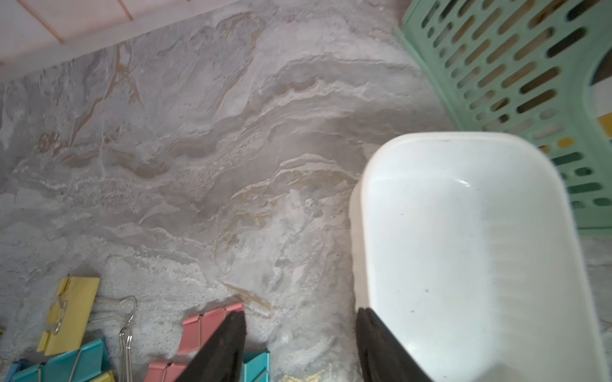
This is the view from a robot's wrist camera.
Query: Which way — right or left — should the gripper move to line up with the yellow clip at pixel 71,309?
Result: Left.
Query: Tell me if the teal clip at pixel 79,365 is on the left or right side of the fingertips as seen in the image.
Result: Left.
